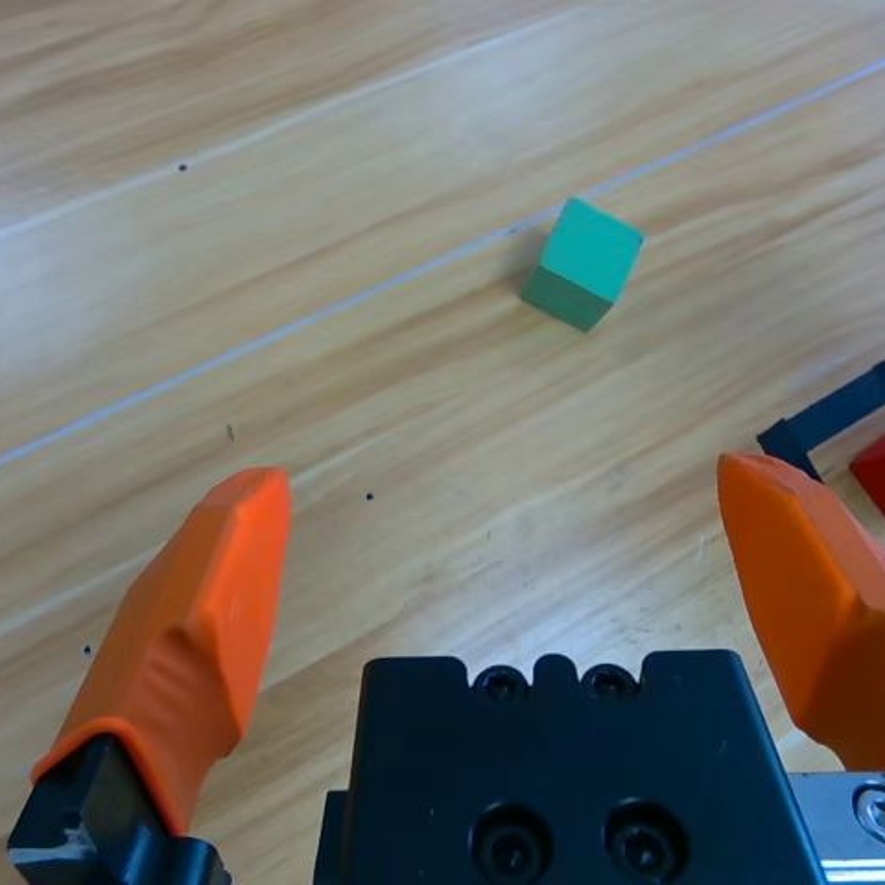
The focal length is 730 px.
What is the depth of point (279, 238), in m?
0.354
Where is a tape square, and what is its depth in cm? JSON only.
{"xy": [832, 430], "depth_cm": 38.0}
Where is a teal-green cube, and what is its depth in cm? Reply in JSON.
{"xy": [583, 264], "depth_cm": 33.1}
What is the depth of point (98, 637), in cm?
30.8
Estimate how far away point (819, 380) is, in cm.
38.4
